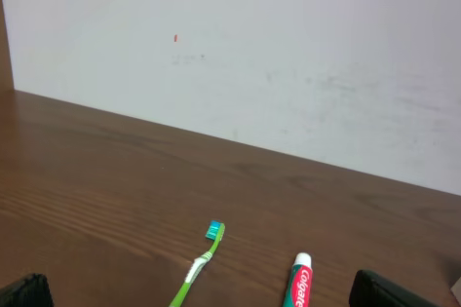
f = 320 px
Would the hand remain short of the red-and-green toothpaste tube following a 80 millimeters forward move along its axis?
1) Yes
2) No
1)
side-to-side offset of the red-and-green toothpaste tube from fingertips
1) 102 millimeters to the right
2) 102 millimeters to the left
1)
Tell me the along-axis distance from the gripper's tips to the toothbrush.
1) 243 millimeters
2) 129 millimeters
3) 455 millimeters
1)
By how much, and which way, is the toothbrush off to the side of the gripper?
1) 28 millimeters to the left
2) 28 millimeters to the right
2)
